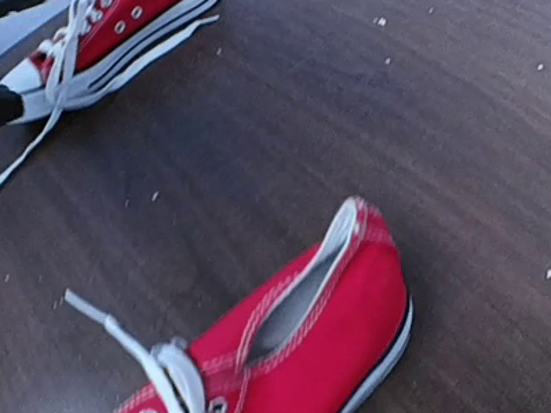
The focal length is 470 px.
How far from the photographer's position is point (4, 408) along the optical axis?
24.1 cm

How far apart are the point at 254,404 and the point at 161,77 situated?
11.42 inches

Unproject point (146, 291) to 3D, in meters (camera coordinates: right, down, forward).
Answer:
(-0.077, 0.050, 0.270)

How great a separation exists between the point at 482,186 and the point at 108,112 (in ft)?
0.970

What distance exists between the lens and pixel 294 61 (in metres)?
0.362

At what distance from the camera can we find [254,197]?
29.3 cm

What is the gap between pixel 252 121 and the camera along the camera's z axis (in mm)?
331

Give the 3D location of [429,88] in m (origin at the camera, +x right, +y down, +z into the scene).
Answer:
(0.110, -0.086, 0.319)

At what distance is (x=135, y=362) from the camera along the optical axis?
0.805 feet

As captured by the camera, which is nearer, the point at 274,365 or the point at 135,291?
the point at 274,365

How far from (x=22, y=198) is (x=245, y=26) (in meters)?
0.244

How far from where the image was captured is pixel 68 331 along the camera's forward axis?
0.265m

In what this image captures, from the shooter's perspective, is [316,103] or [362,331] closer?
[362,331]

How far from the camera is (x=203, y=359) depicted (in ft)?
0.598

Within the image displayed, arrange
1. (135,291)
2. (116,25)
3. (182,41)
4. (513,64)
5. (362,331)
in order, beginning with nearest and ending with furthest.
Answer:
1. (362,331)
2. (135,291)
3. (513,64)
4. (116,25)
5. (182,41)

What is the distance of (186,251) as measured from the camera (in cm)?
28.0

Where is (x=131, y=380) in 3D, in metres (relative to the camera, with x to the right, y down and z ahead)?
(-0.081, 0.096, 0.240)

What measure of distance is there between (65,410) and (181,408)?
112 millimetres

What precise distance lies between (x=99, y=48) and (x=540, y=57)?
0.368m

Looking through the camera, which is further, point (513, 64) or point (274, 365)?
point (513, 64)

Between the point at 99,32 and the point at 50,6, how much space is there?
0.875 ft

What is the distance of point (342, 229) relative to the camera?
190 mm

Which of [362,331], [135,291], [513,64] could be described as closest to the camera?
[362,331]
